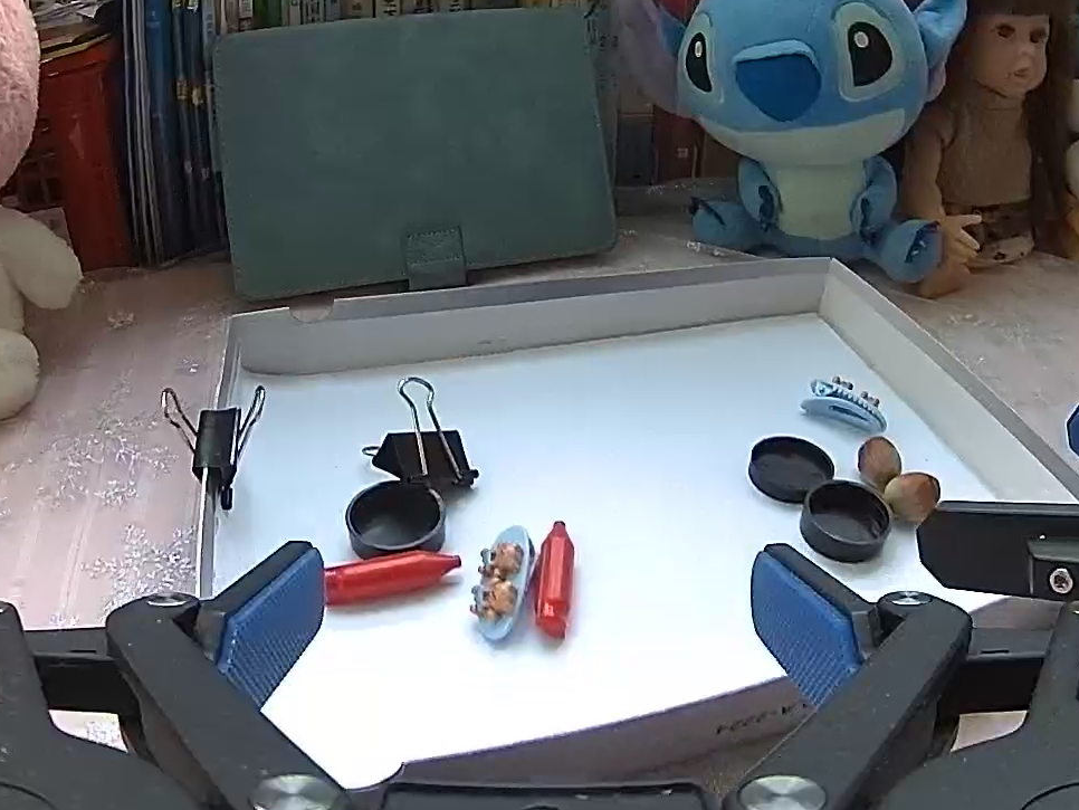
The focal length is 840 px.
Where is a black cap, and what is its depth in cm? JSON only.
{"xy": [393, 518], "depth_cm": 27.8}
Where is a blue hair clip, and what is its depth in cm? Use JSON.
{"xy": [503, 579], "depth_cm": 25.3}
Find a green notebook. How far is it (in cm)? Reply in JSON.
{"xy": [414, 152], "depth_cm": 43.7}
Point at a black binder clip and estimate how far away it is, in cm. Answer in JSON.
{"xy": [427, 449], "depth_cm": 29.5}
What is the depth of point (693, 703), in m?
0.190
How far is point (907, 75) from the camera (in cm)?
40.5
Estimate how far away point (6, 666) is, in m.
0.072
